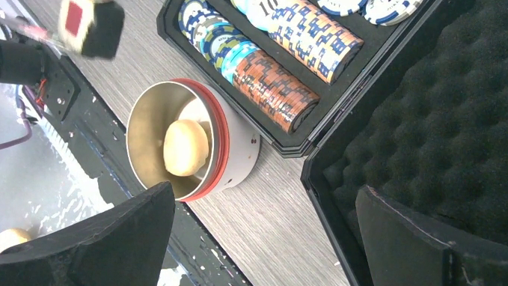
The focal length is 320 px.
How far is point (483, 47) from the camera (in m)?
0.189
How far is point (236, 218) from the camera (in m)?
0.363
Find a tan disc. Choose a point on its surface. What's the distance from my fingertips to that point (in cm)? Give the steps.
Where the fingertips would meet: pixel (264, 193), depth ≈ 14.9 cm
Tan disc: pixel (185, 138), depth ≈ 31.7 cm
Ahead = object depth − fingertip depth = 31.7 − 14.9 = 16.8 cm
Right of the fingertips ≈ -8.1 cm
Down from the fingertips ≈ -3.3 cm
Straight-line distance = √(ahead² + right² + down²) = √(16.8² + (-8.1)² + (-3.3)²) = 18.9 cm
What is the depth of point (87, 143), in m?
0.475
